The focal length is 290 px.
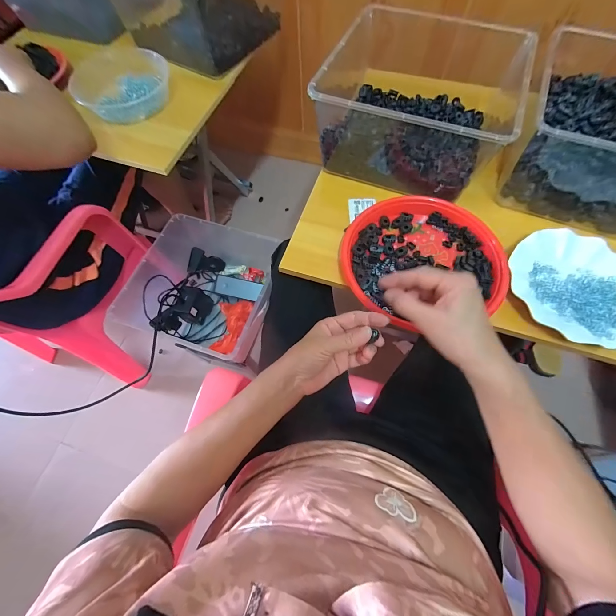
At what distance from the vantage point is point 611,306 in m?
0.403

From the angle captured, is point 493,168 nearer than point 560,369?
Yes

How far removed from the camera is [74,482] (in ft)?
5.110

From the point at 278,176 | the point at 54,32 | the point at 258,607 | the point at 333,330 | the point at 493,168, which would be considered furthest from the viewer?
the point at 278,176

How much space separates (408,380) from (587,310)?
0.273 metres

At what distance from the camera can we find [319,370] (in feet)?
1.089

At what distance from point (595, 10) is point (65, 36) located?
1326 millimetres

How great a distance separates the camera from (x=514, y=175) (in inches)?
19.83

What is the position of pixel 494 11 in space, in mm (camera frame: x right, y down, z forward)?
(461, -735, 710)

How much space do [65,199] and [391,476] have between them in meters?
0.818

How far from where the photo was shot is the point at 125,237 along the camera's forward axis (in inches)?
26.19

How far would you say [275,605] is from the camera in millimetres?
178

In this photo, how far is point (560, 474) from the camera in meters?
0.252

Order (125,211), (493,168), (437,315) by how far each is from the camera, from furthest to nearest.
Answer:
(125,211)
(493,168)
(437,315)

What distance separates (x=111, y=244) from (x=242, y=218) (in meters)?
0.631

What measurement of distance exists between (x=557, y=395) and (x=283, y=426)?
2.787 feet

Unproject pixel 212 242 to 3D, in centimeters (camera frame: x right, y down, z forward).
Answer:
(-27.5, -18.8, 82.2)

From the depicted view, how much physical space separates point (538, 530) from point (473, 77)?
42.17 inches

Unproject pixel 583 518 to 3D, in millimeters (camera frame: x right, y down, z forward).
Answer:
(234, 179, 243)

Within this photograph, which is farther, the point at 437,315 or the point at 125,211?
the point at 125,211

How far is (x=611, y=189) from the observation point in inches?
18.60

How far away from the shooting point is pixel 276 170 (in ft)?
3.897

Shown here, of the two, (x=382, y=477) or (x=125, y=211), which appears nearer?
(x=382, y=477)
